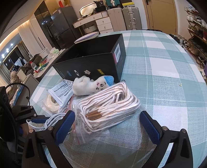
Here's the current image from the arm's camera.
(1) Straight-line distance, the checked table near (168,77) to the spot at (64,48)? Give it in millimetres. Tell me briefly.
Solution: About 3051 mm, straight-line.
(2) Estimate how far from the lens the checked table near (168,77) is. Give it in millimetres. Tell me briefly.
Solution: 139 mm from the camera.
(3) what is distance between the spot at (139,143) and the spot at (133,29)
Give it in millimetres. Tell me briefly.
Solution: My estimate is 1876 mm.
(4) Quick one: depth of the spot at (171,57)? Give it in millimetres. Tell me briefly.
Solution: The camera is 174 mm from the spot at (171,57).
(5) What's the z-distance of the spot at (139,143) from the camera? Give it in millimetres. Tell me briefly.
Solution: It's 89 mm away.
(6) Kindly provide the distance between the spot at (153,117) and the spot at (76,99). Give it in millimetres. Tell me briefly.
Solution: Just about 160 mm.
